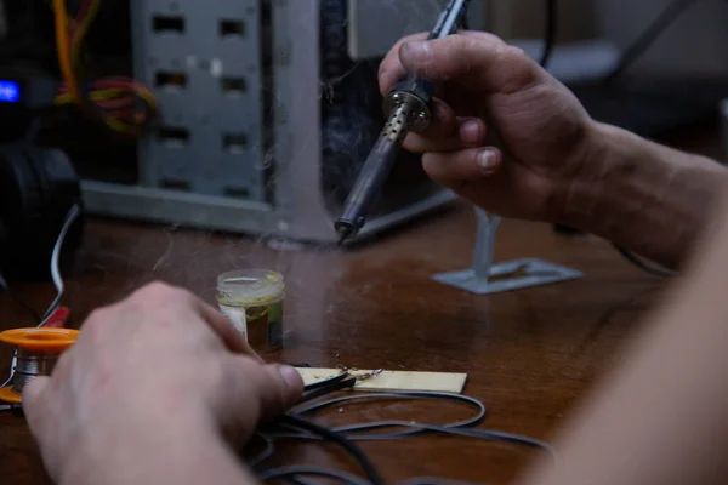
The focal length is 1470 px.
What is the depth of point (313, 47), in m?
1.005
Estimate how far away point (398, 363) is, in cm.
82.6
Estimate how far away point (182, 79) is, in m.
1.075
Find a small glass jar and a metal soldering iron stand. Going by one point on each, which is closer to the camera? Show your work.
Small glass jar: at (254, 306), depth ≈ 82.8 cm
Metal soldering iron stand: at (504, 269), depth ≈ 100.6 cm
Compare the depths: 82.8 < 100.6
Answer: small glass jar
